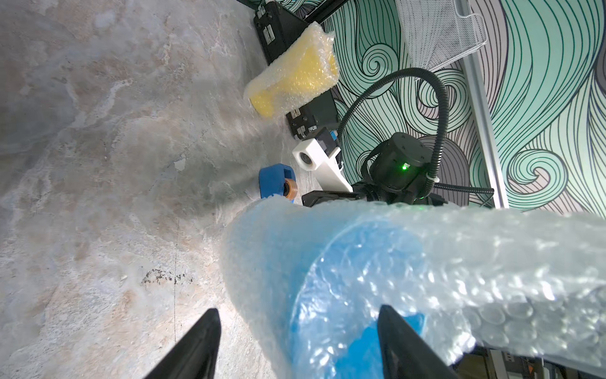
The bubble wrap at (301, 74): how far above or below the gripper axis, as the wrist camera sees it? 0.094 m up in the tool frame.
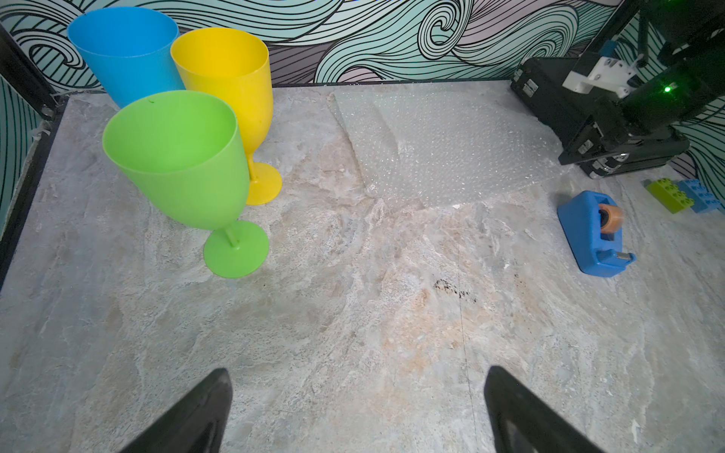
The green goblet at (172, 139): how far above or below the gripper axis, as the wrist camera sees it? 0.057 m up in the tool frame.
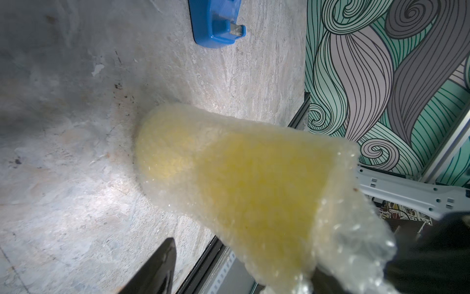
The blue tape dispenser at (214, 14): how far above or below the gripper axis, as the wrist camera sees it? 0.129 m up in the tool frame.
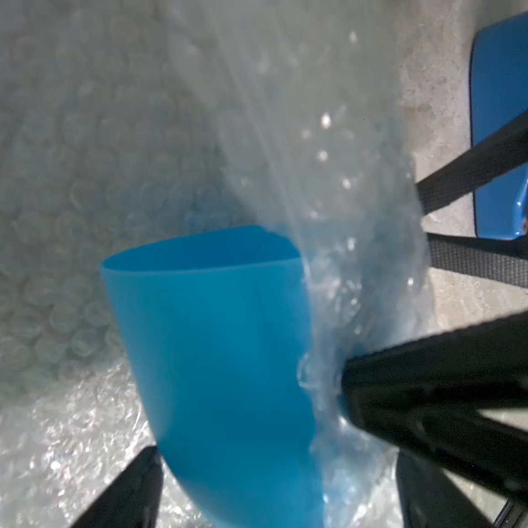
The bubble wrap at (33, 155): how far above or below the gripper axis, as the wrist camera sees it? 0.077 m up in the tool frame.
